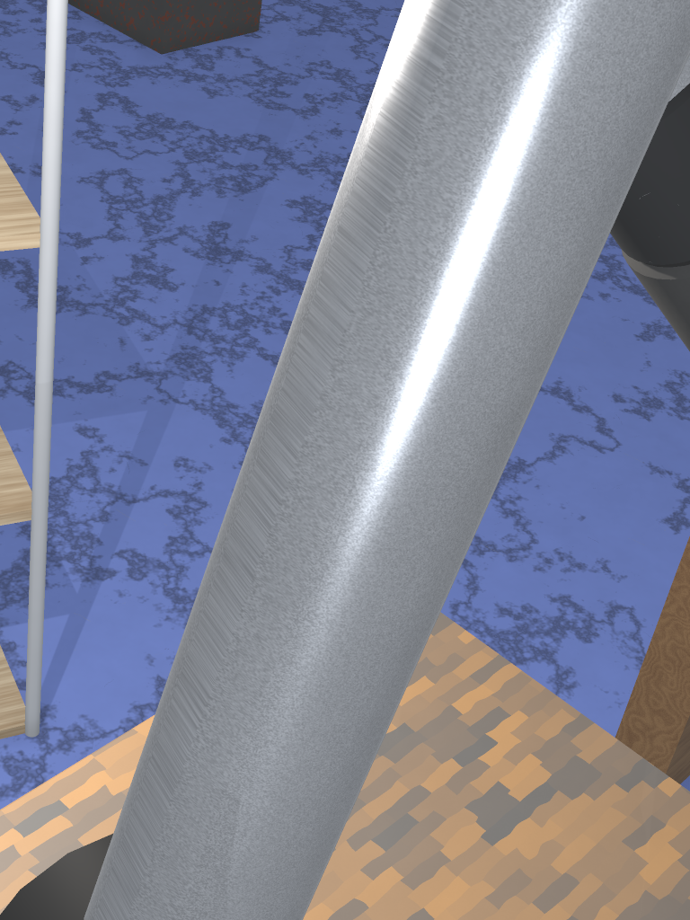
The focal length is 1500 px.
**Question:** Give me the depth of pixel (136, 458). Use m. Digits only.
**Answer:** 2.13

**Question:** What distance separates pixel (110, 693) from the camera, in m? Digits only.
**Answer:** 1.76

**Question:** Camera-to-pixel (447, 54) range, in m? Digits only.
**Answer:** 0.30

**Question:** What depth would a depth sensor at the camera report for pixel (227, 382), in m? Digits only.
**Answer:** 2.32

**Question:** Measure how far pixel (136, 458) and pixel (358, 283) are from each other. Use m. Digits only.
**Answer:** 1.83

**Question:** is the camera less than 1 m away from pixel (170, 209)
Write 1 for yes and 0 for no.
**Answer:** 0

